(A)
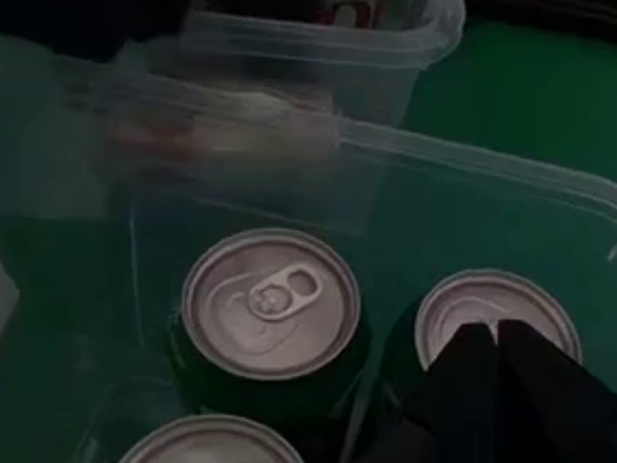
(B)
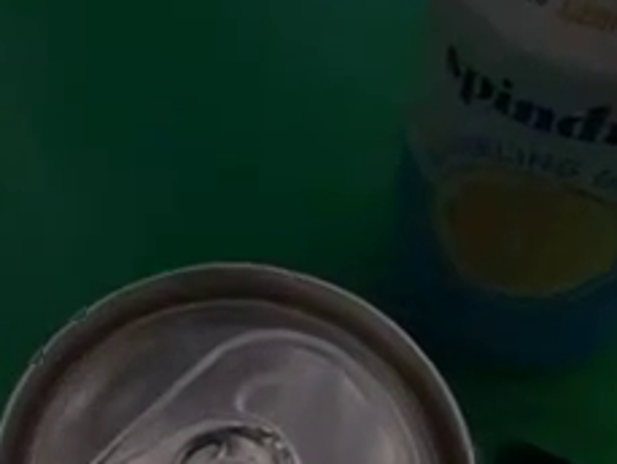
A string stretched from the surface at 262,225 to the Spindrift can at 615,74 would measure 12.6cm.
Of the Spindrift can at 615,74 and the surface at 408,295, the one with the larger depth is the surface at 408,295.
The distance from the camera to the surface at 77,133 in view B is 28.2cm.
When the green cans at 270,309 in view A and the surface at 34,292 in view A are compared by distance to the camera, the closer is the green cans at 270,309 in view A.
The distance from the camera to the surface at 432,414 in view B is 11.2cm.
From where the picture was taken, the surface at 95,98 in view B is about 29.0cm away.
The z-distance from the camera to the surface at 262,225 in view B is 26.4cm.
